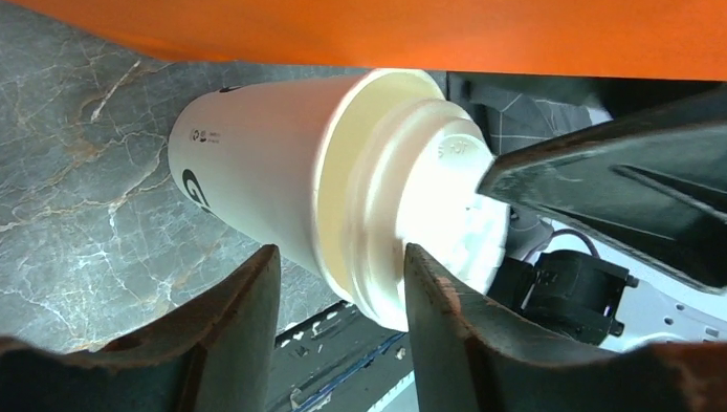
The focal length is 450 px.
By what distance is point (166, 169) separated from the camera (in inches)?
8.32

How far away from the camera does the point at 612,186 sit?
0.136 m

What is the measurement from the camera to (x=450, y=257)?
171 millimetres

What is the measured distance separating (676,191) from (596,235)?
2.5 cm

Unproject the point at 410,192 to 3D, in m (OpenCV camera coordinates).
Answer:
(0.014, -0.004, 0.139)

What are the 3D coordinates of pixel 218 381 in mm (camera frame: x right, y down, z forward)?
(-24, 29, 75)

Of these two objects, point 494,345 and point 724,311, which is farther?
point 724,311

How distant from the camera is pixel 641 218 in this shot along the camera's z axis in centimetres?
14.5

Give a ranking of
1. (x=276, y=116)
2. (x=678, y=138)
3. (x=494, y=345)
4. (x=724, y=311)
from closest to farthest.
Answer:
(x=494, y=345) → (x=678, y=138) → (x=276, y=116) → (x=724, y=311)

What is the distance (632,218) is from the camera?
0.145 metres

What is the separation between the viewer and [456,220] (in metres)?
0.167

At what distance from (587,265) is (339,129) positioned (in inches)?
13.78

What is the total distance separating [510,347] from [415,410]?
44.9 centimetres

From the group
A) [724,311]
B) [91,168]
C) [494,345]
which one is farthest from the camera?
[724,311]

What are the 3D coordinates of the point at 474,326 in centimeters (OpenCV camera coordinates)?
(2.0, 2.2, 8.5)

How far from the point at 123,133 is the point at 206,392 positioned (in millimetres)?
159

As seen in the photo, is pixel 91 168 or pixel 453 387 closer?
pixel 453 387

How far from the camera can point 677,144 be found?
125 mm

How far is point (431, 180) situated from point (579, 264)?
31.7 cm

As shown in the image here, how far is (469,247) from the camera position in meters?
0.176

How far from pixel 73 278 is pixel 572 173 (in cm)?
19.6

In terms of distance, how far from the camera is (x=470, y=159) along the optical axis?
16.1cm

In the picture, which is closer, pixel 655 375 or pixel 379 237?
pixel 655 375
